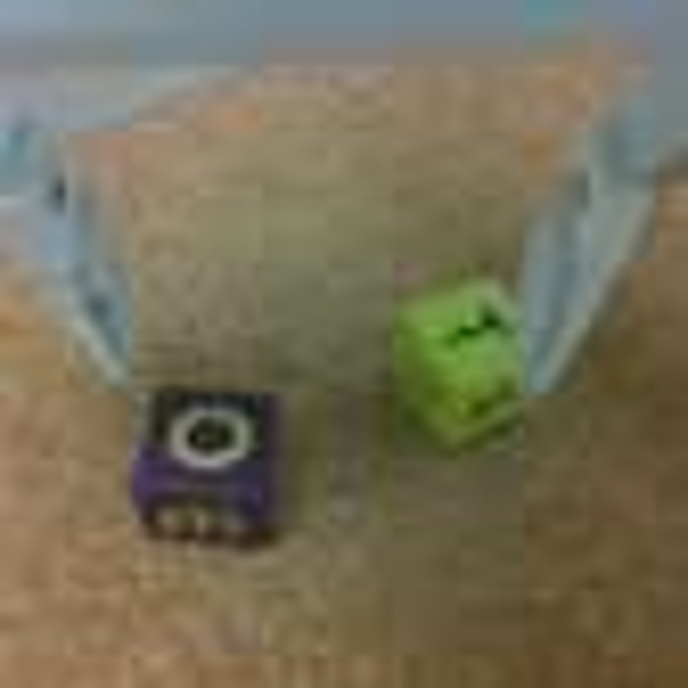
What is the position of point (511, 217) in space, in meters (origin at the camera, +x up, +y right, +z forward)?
(0.051, 0.063, 0.341)

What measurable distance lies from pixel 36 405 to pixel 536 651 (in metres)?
0.168

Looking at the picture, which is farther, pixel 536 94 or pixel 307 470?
pixel 536 94

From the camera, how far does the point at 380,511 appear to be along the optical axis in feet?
0.857

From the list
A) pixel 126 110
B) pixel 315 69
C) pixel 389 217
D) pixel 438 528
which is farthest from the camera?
pixel 315 69

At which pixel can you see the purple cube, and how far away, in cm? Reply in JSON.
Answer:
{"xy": [217, 470], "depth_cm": 22.9}

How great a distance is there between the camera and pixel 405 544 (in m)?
0.256

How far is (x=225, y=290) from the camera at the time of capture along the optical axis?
308mm

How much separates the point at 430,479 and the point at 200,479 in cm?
7.7

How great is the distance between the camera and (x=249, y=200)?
0.335 metres

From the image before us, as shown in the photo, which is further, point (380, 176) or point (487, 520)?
point (380, 176)

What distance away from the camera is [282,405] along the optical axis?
28.1 centimetres

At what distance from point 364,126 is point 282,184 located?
0.164 ft

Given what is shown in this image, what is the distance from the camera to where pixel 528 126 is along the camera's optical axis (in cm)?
37.4

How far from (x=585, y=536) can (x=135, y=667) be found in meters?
0.134

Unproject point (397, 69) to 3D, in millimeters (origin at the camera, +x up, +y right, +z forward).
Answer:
(125, 20, 391)

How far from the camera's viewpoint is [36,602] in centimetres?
23.9

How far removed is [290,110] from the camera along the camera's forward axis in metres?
0.369
